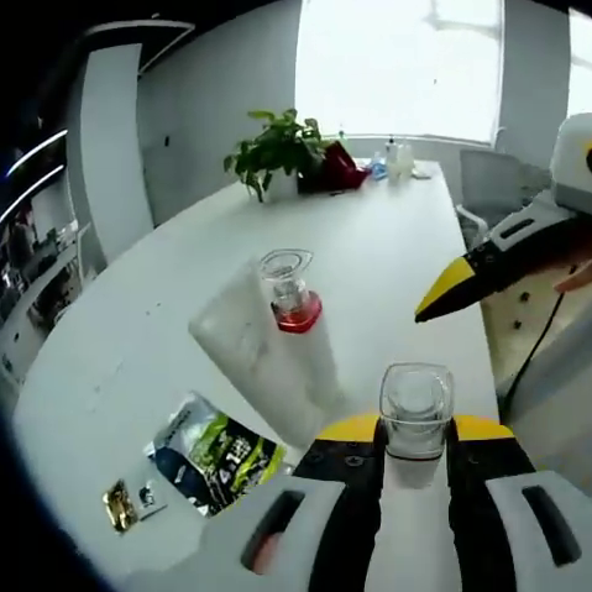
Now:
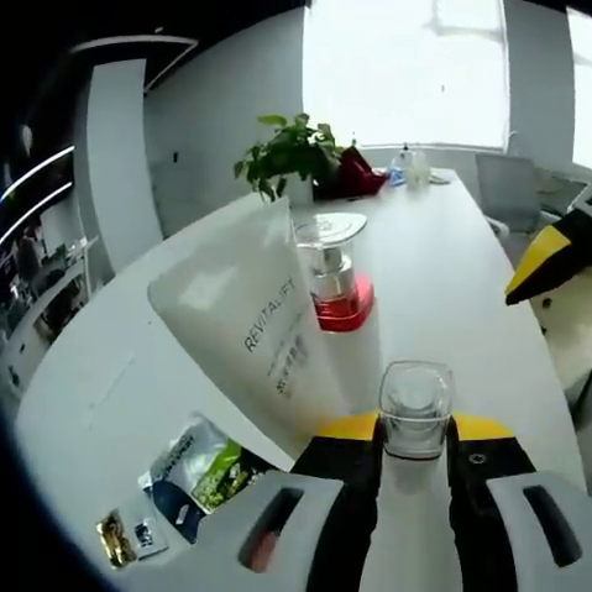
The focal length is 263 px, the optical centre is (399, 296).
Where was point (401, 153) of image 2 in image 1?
[386, 146]
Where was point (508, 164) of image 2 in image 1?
[493, 161]
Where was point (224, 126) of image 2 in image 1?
[216, 112]
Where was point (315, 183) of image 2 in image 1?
[300, 176]
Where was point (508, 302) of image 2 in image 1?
[417, 320]
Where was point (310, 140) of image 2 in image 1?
[297, 136]
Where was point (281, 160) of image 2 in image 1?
[267, 156]
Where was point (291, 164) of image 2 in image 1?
[276, 161]
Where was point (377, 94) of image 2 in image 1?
[369, 85]
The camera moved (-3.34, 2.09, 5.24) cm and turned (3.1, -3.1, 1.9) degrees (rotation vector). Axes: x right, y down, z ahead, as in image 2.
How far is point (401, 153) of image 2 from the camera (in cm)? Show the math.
Same point in image 1: (386, 146)
Lens distortion: too large to triangulate
Estimated depth ≈ 128.8 cm
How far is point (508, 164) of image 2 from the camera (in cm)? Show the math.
Same point in image 1: (493, 161)
Lens distortion: too large to triangulate
Estimated depth ≈ 130.9 cm
